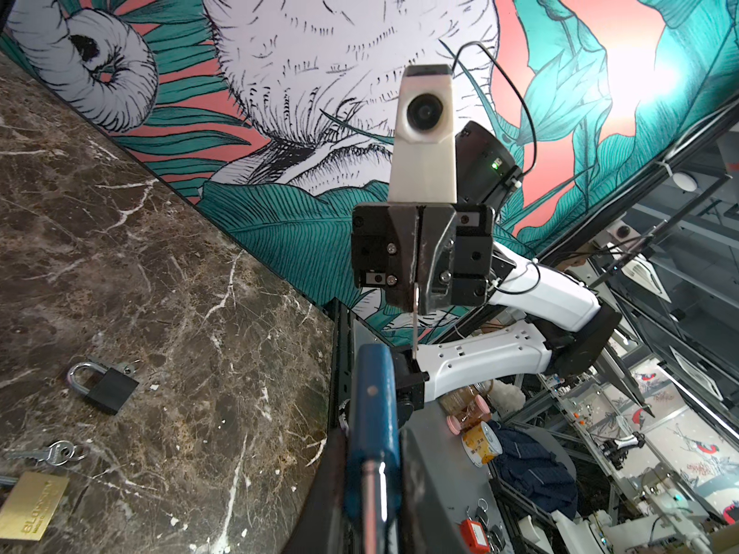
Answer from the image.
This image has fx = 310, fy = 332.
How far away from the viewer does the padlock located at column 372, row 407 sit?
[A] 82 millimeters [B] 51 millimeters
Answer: A
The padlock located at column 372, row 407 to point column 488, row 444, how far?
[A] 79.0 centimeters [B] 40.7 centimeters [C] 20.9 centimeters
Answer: A
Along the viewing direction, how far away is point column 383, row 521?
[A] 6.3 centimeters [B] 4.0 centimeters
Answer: A
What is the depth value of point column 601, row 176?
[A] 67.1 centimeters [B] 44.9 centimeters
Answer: A
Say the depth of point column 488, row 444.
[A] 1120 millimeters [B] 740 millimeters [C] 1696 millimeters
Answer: B
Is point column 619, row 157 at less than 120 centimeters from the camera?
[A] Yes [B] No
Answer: A
